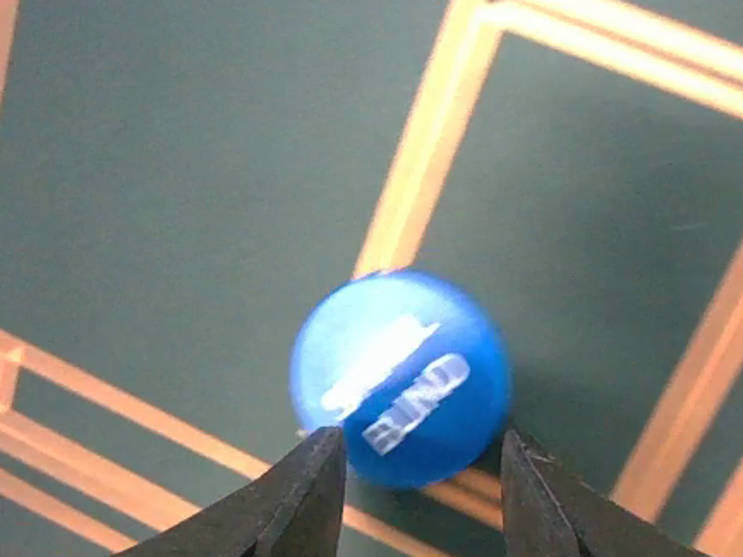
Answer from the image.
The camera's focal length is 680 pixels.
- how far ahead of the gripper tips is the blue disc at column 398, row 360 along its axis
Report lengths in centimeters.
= 0.6
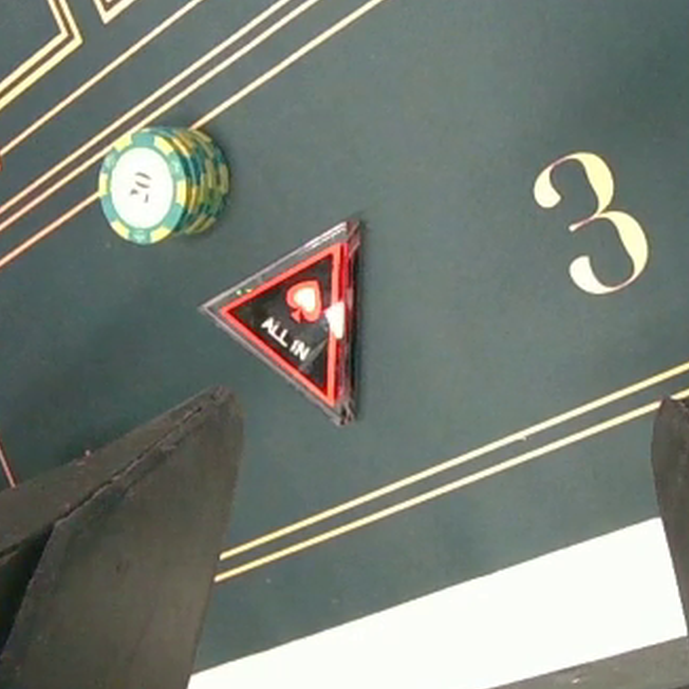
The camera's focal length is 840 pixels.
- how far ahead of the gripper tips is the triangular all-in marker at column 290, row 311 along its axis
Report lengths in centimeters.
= 10.5
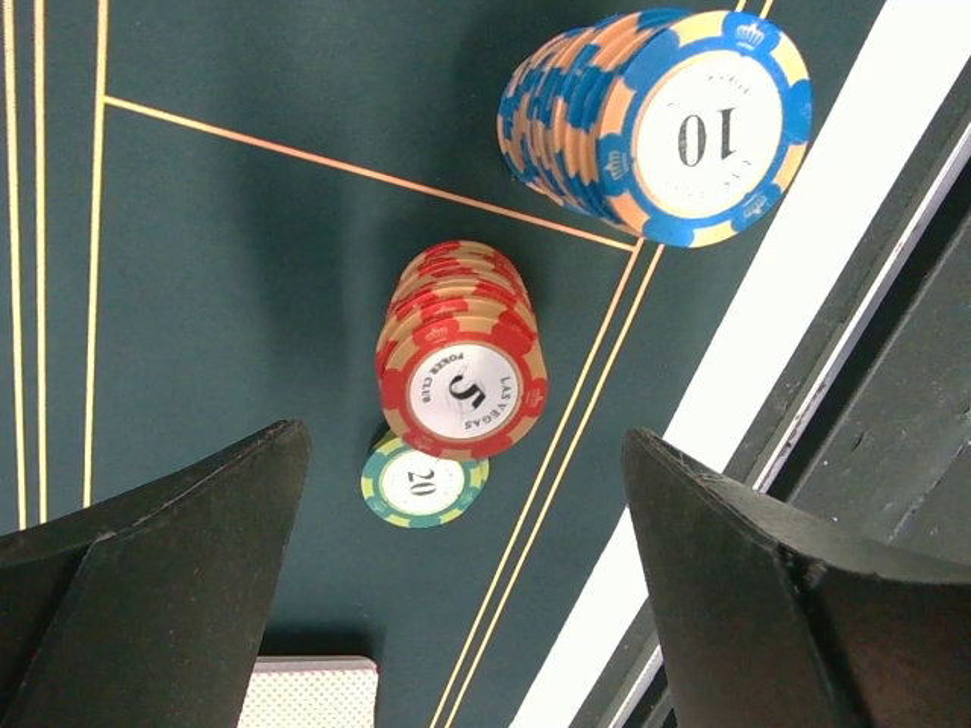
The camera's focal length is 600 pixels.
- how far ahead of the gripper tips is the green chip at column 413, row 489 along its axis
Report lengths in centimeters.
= 1.4
